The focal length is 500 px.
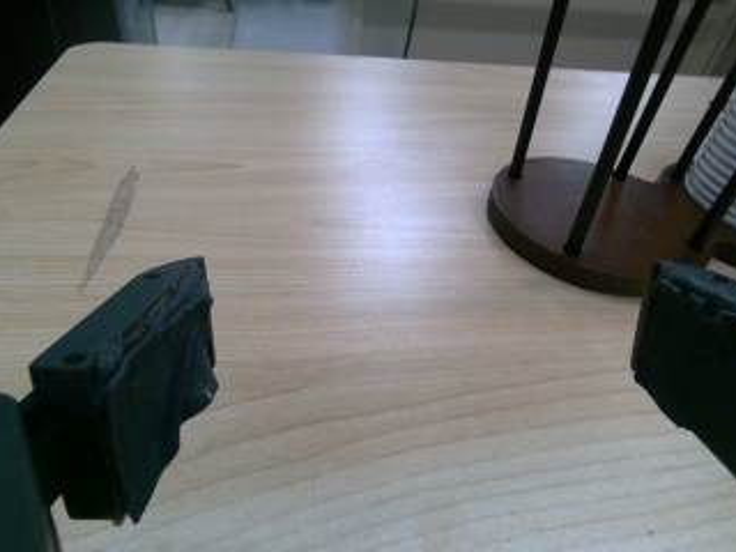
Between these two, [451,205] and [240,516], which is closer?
[240,516]

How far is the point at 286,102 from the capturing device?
33.9cm

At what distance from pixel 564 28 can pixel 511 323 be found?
1621 mm

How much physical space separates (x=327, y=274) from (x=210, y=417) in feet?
0.255

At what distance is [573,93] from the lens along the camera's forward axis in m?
0.418

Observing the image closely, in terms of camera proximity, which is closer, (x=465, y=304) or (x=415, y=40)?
(x=465, y=304)

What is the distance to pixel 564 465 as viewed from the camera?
0.151 m

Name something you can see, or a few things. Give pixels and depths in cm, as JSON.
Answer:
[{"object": "holder", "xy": [587, 224], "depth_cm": 20.8}]

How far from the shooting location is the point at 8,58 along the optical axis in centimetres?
105.0

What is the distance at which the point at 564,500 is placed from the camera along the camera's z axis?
0.143m

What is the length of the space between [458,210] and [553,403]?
118 millimetres

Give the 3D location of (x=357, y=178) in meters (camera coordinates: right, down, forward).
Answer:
(-0.006, -0.053, 0.272)

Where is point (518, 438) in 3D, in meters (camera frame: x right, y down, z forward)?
(0.048, 0.051, 0.157)

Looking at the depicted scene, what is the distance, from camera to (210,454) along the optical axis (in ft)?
0.472

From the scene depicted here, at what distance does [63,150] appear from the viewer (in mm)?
262

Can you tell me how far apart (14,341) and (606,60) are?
183.9 centimetres

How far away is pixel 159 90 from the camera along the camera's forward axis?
33.2cm

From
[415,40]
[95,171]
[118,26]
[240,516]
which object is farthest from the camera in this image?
[415,40]
